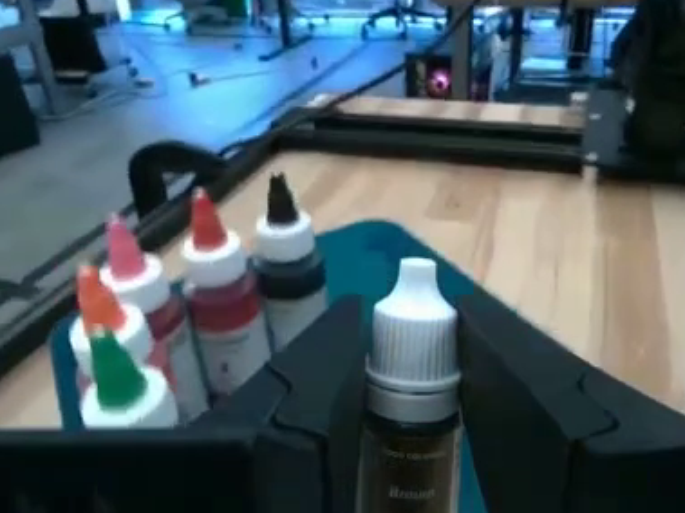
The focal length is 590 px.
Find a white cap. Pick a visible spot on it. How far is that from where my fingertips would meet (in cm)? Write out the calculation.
Where the fingertips would meet: at (416, 322), depth ≈ 11.0 cm
White cap: at (412, 367), depth ≈ 9.6 cm
Ahead = object depth - fingertip depth = 9.6 - 11.0 = -1.4 cm
Right of the fingertips ≈ -0.2 cm
Down from the fingertips ≈ 0.5 cm
Distance = √(ahead² + right² + down²) = √((-1.4)² + (-0.2)² + 0.5²) = 1.5 cm
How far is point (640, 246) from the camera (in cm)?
41.9
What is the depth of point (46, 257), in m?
2.12
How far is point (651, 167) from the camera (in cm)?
48.8
